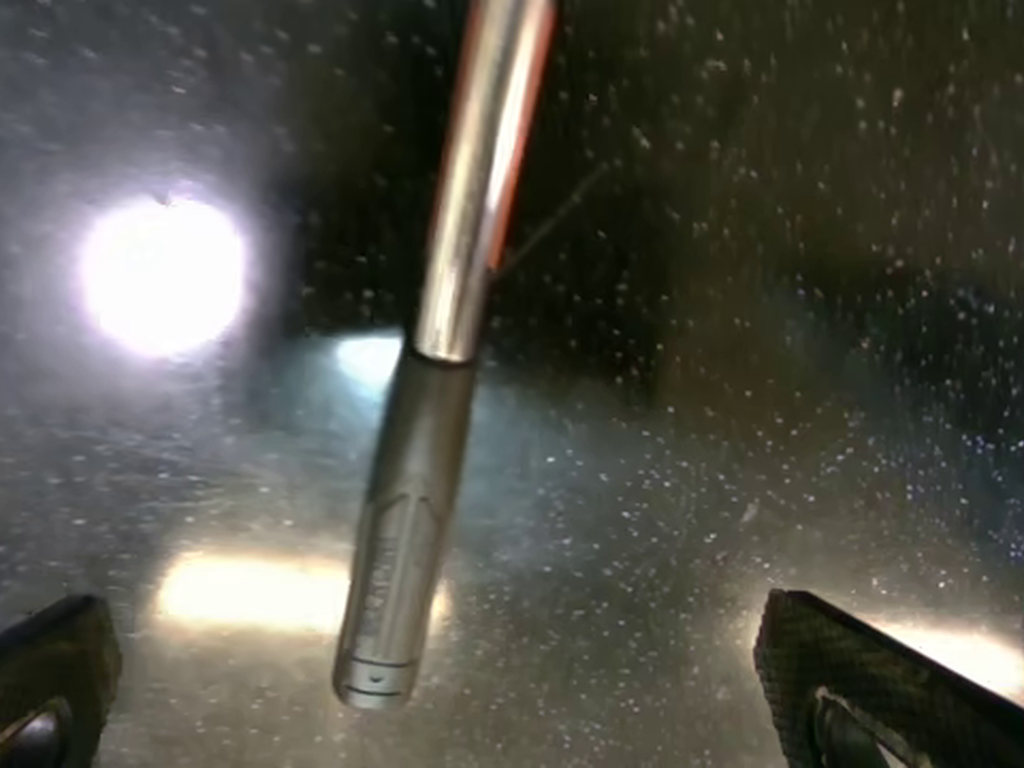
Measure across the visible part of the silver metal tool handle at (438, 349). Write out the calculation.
Actual size: about 1.2 cm
Endpoints: (405, 343), (476, 358)
Apparent size = sqrt((476 - 405)^2 + (358 - 343)^2) = 73 px
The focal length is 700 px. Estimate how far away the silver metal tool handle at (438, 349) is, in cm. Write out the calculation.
Distance = focal length * actual size / apparent size = 700 * 1.2 / 73 = 11.5 cm
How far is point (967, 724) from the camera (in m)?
0.064
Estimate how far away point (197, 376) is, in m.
0.122
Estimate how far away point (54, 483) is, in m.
0.131
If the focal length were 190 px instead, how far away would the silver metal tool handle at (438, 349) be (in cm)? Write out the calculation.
Distance = focal length * actual size / apparent size = 190 * 1.2 / 73 = 3.1 cm
